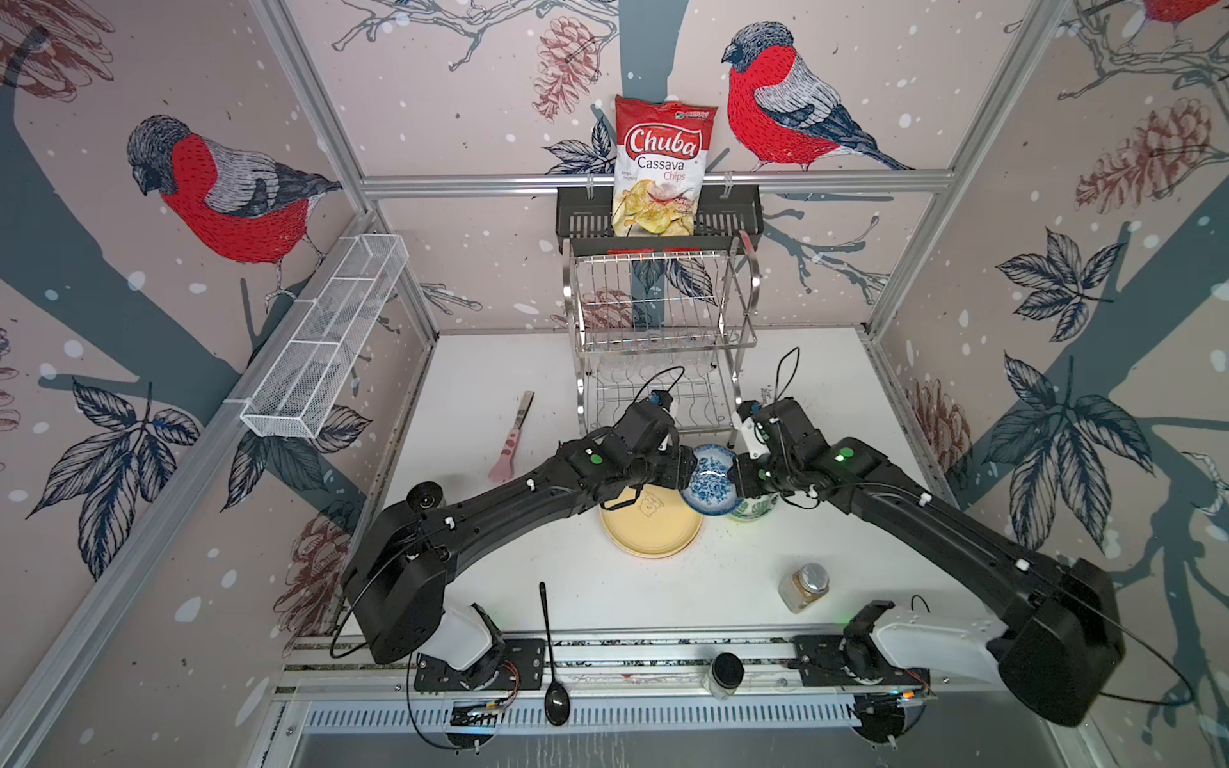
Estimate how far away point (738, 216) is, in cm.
96.6
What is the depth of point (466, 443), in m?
1.030
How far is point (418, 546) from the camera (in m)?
0.468
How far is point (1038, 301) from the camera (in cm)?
76.0
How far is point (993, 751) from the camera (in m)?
0.678
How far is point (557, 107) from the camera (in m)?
0.872
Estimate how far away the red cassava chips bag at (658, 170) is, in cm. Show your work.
Opposite edges: (613, 165), (702, 175)
Physical size ≈ 16.7 cm
Size in the image = √((702 - 613)² + (175 - 165)²) = 90 px
Focal length ≈ 470 px
Distance from the camera = focal length · physical size / size in the image = 470 · 16.7 / 90 = 87.2 cm
